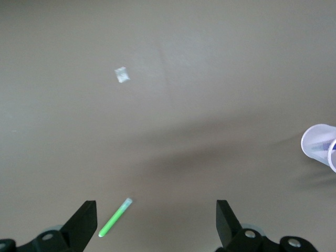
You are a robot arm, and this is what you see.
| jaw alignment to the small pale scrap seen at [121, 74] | 9.7 centimetres left, 15.5 centimetres up |
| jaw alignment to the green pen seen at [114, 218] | 13.3 centimetres left, 20.1 centimetres down |
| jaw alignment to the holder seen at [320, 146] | 31.6 centimetres right, 0.4 centimetres up |
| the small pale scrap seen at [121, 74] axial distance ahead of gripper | 30.2 centimetres |
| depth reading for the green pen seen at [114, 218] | 52.4 centimetres |
